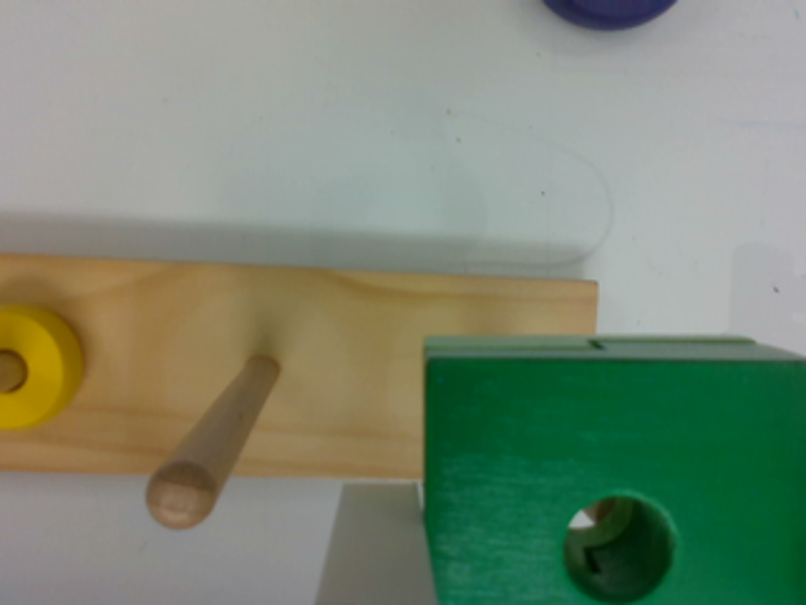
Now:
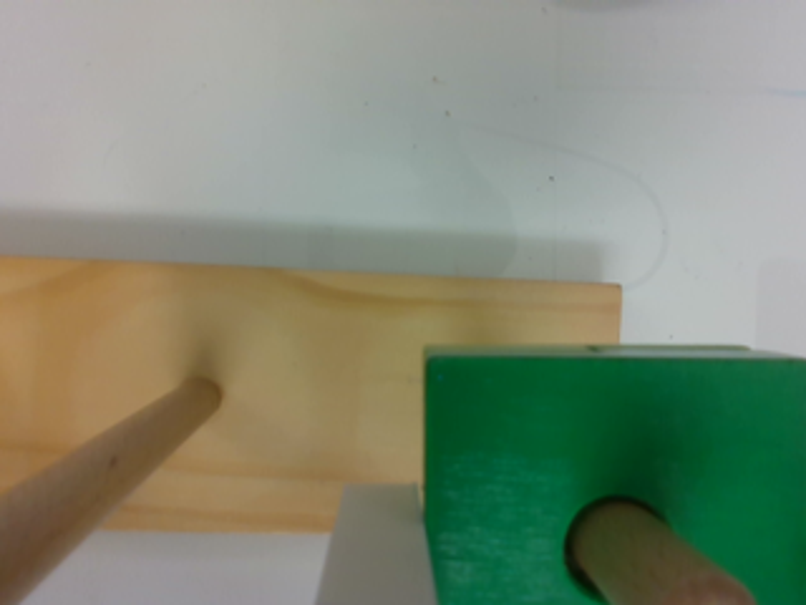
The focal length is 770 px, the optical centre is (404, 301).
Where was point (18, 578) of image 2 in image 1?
[221, 487]
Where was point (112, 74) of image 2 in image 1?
[185, 108]
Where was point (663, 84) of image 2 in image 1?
[636, 115]
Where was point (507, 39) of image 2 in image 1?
[508, 78]
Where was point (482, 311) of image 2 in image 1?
[487, 303]
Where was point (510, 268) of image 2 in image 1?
[509, 266]
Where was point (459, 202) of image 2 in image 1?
[468, 213]
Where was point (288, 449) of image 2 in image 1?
[332, 413]
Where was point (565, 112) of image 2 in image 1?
[555, 138]
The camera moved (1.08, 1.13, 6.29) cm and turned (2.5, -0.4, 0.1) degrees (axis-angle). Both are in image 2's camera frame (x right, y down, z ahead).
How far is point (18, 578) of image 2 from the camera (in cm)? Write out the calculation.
Same point in image 1: (221, 487)
Lens distortion: small
Without the rotation = (221, 487) rotated by (-2.5, 0.4, -0.1) degrees = (225, 523)
Disparity in x = 225 - 18 = 207 px
Pixels from centre = 225 - 404 = -179 px
Depth = (focal length · move right - pixels from centre · move ahead) / disparity = (770 · 1.08 - (-179) · 6.29) / 207 = (831.6 - (-1125.91)) / 207 = 1957.51 / 207 = 9.5 cm
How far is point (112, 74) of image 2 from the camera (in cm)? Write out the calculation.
Same point in image 1: (185, 108)
Lens distortion: small
Without the rotation = (185, 108) rotated by (-2.5, 0.4, -0.1) degrees = (193, 144)
Disparity in x = 193 - 112 = 81 px
Pixels from centre = 193 - 404 = -211 px
Depth = (focal length · move right - pixels from centre · move ahead) / disparity = (770 · 1.08 - (-211) · 6.29) / 81 = (831.6 - (-1327.19)) / 81 = 2158.79 / 81 = 26.7 cm
